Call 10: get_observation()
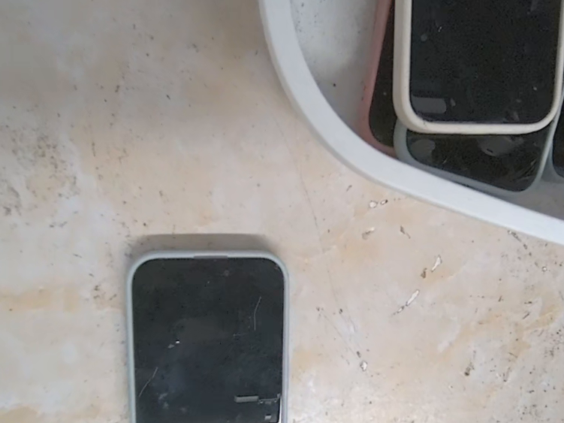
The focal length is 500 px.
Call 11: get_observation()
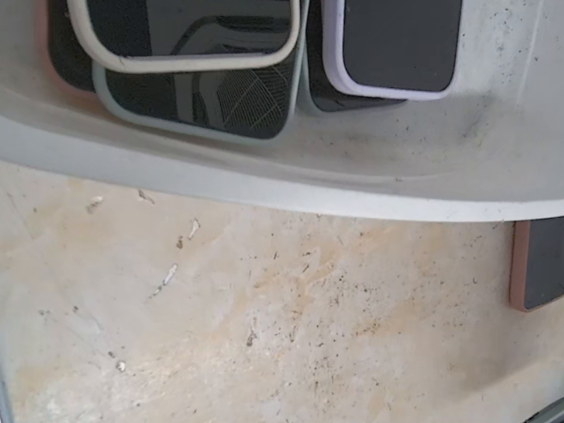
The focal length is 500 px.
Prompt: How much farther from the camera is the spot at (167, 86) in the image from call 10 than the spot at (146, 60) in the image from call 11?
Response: 0.069m

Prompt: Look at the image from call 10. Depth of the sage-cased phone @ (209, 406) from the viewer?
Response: 0.229m

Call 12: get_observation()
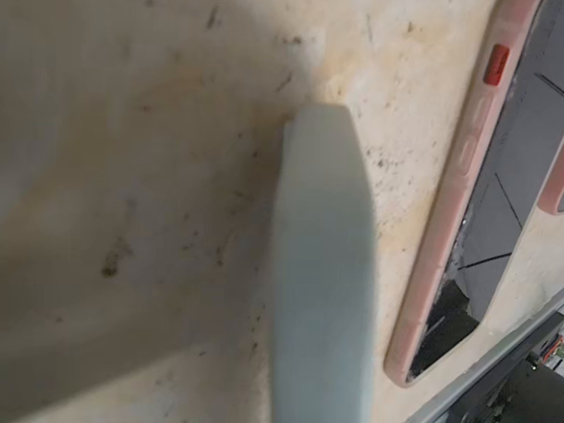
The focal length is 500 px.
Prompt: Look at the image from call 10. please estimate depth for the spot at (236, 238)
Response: 0.238m

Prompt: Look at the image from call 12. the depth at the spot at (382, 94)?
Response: 0.122m

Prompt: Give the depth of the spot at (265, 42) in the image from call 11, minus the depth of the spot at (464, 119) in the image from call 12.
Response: 0.024m

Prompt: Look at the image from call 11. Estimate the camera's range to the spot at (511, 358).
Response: 0.384m

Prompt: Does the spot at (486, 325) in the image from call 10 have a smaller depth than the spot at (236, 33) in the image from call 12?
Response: no

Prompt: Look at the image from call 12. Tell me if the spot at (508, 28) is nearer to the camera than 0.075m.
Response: no

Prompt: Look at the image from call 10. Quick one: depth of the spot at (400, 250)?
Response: 0.258m

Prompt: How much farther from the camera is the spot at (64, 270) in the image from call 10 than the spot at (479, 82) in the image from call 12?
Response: 0.069m

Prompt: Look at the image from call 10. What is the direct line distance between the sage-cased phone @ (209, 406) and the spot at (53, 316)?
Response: 0.079m

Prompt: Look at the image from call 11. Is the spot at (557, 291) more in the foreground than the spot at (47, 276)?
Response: no

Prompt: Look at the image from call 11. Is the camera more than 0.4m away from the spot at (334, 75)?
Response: no

